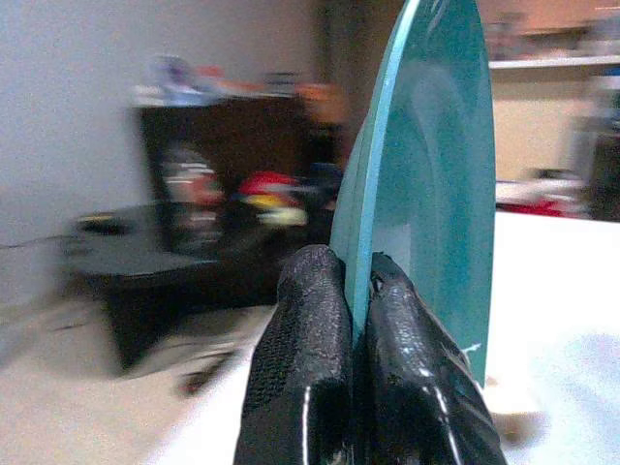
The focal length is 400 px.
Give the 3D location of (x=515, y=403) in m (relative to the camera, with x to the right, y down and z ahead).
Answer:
(0.149, 0.126, 0.289)

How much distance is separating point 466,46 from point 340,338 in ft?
0.496

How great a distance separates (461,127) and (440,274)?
2.99 inches

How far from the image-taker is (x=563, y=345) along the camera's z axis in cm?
38.8

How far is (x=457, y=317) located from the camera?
0.215 metres

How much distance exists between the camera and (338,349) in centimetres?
6.1

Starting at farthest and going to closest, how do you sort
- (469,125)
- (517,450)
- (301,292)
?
(517,450), (469,125), (301,292)

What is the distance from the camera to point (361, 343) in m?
0.071

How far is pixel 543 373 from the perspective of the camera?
351 mm

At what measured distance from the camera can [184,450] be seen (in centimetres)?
28.7

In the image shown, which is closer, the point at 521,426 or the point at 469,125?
the point at 469,125

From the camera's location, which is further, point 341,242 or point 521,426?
point 521,426

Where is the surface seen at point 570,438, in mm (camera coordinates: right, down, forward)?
(188, 151, 287)

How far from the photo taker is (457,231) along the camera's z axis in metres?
0.210

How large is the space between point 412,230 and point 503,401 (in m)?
0.188

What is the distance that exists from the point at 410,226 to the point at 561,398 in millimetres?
253

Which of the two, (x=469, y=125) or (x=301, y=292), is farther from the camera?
(x=469, y=125)

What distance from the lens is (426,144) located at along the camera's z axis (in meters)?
0.182

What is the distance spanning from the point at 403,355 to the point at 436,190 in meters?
0.148

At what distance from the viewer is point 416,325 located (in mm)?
65

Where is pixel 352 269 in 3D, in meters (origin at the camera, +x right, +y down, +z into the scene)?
(0.008, 0.007, 0.077)

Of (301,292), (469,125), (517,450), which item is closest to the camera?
(301,292)

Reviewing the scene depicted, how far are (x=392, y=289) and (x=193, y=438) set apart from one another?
28.7 cm
